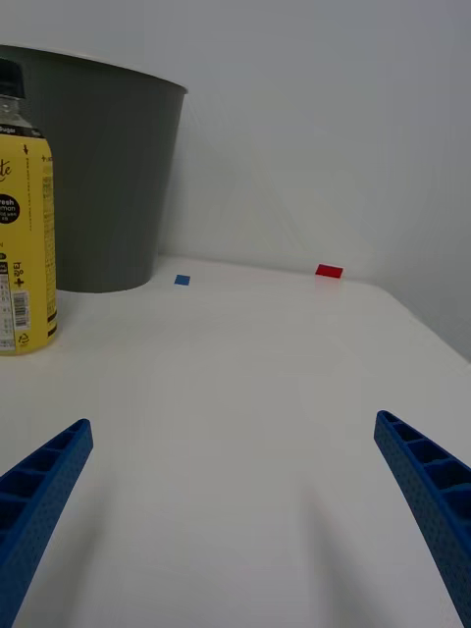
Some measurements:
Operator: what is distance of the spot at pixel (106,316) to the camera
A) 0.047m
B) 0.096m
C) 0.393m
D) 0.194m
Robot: C) 0.393m
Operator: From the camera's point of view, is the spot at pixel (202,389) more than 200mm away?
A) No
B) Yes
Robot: B) Yes
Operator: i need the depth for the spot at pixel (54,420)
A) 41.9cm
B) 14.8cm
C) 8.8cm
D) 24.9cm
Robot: D) 24.9cm
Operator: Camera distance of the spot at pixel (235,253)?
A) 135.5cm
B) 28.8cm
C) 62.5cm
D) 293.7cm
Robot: C) 62.5cm
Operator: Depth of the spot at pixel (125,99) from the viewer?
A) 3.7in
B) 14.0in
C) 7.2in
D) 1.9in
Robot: B) 14.0in
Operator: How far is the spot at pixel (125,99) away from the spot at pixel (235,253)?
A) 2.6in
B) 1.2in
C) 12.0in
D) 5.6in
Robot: C) 12.0in
